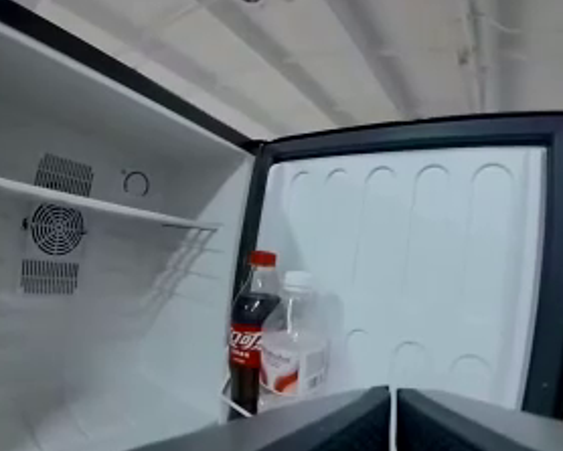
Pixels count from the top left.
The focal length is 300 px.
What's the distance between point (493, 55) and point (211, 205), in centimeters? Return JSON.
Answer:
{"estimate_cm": 361.9}
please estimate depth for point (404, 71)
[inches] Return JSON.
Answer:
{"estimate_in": 142.3}
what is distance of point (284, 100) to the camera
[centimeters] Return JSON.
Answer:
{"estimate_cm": 514.7}
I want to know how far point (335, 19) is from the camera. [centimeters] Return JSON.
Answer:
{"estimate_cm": 303.1}
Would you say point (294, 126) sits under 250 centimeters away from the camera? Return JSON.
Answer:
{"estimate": false}
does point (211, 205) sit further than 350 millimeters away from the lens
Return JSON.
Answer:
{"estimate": true}
